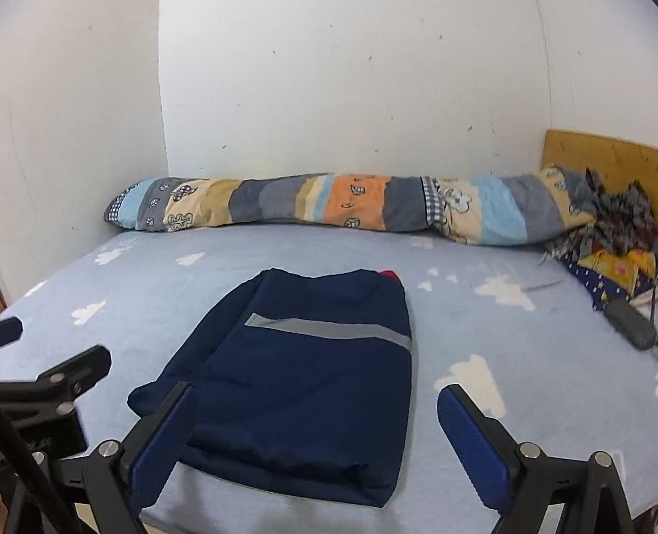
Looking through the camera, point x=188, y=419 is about 8.7 cm away.
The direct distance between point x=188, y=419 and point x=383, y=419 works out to 19.6 cm.
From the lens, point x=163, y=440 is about 6.8 cm away.
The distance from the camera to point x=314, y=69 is 112.0 cm.
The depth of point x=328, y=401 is 24.7 cm.
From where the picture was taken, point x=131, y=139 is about 107.7 cm away.
